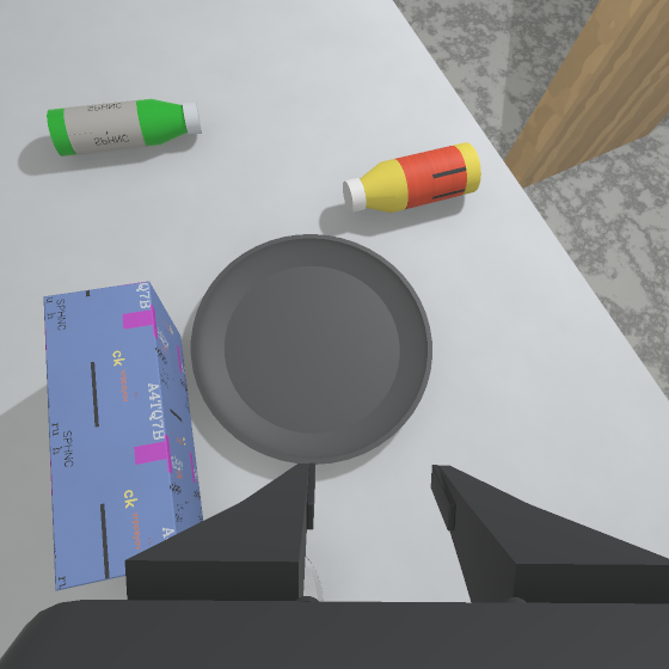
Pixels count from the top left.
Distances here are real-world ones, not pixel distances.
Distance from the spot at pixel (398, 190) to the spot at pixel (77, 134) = 0.302 meters
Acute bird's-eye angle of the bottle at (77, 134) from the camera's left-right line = 12 deg
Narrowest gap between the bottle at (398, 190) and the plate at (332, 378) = 0.028 meters
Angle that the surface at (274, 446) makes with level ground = 32 deg
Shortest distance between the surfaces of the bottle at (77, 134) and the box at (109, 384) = 0.194 meters
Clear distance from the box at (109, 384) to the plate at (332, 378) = 0.008 meters
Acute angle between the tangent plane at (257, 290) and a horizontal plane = 2 deg
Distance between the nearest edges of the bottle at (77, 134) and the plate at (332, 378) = 0.136 meters
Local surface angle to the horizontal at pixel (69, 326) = 0 deg
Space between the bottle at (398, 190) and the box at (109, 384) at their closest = 0.195 meters
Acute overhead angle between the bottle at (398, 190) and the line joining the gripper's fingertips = 19 deg
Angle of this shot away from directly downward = 20 deg
